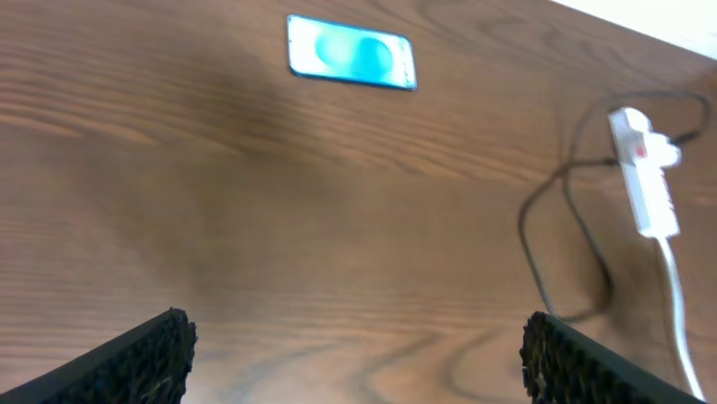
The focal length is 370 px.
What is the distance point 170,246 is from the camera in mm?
311

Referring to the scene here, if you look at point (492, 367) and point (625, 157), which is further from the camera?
point (625, 157)

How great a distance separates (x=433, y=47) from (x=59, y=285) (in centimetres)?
47.3

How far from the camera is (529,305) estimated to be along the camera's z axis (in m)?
0.435

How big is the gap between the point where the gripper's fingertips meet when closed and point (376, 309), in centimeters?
28.1

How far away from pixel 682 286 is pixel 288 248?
1.966ft

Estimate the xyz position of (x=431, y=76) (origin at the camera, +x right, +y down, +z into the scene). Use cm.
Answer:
(9.1, -16.2, 47.1)

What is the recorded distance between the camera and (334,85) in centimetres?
41.3

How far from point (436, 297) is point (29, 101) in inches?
16.23

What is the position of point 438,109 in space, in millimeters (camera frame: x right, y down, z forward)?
(98, -117, 460)

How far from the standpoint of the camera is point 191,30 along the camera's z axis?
14.43 inches

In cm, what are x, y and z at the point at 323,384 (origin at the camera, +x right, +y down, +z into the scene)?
(-3.5, 16.4, 32.8)

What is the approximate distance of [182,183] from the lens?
327 millimetres

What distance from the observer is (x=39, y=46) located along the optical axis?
31.2 cm

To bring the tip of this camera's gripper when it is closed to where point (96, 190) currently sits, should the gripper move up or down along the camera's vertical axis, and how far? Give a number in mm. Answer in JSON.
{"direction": "up", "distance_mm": 44}

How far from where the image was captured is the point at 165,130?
0.333m

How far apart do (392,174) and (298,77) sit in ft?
0.486

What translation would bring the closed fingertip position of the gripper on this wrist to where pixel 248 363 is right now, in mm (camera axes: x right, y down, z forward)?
(-96, 104, 215)

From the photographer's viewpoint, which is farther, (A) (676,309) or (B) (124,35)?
(A) (676,309)

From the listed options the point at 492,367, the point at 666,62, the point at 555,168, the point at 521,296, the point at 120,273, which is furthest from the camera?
the point at 666,62

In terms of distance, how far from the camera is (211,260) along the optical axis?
0.320 m

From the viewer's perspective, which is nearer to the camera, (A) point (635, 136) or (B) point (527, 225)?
(B) point (527, 225)

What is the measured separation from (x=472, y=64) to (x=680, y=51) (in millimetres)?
582

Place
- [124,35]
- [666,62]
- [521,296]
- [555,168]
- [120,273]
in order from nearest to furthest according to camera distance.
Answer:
[120,273] → [124,35] → [521,296] → [555,168] → [666,62]

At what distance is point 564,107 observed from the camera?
0.557m

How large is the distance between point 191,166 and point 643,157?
607 mm

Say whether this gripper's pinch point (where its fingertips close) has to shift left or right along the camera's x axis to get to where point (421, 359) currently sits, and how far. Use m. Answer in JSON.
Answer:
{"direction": "right", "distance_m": 0.062}
